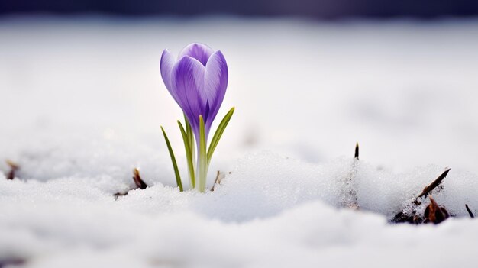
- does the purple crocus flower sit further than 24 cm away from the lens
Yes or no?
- yes
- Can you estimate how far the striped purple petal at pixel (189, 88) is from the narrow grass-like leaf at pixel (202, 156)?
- 4 cm
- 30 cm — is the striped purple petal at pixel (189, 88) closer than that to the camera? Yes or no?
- no
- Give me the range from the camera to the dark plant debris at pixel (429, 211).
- 38 cm
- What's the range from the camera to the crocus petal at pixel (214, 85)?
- 40 cm
